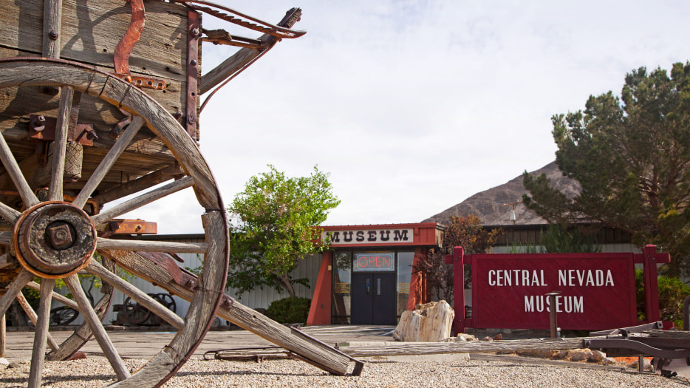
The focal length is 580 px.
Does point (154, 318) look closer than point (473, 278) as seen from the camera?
No

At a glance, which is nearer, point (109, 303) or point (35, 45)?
point (35, 45)

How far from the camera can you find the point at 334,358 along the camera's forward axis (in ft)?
17.5

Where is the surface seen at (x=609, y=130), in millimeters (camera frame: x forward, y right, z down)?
(20328, 9272, -2230)

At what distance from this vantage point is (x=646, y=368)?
742 centimetres

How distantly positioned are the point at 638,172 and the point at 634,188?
1048 mm

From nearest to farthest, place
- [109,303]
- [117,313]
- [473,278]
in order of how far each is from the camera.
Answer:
[109,303] < [473,278] < [117,313]

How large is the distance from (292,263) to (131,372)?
13.1m

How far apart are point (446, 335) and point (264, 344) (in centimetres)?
340

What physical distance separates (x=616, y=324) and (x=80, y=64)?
11435 mm

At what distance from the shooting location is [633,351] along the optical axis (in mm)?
6812

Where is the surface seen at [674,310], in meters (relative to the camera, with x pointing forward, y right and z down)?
(13.05, 7.44, 2.63)

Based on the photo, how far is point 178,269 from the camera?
4.47 metres

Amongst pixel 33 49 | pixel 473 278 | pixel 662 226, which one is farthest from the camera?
pixel 662 226

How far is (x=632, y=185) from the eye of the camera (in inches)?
704

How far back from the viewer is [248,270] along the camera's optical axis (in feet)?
63.3

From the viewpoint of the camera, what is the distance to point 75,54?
13.8 feet

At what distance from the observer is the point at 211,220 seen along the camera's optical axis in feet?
13.3

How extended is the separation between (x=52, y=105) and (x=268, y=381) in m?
2.75

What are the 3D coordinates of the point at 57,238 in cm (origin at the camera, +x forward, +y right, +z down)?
(349, -173, 27)

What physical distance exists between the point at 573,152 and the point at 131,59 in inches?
813

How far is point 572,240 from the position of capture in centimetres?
1875

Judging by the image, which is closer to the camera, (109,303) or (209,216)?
(209,216)
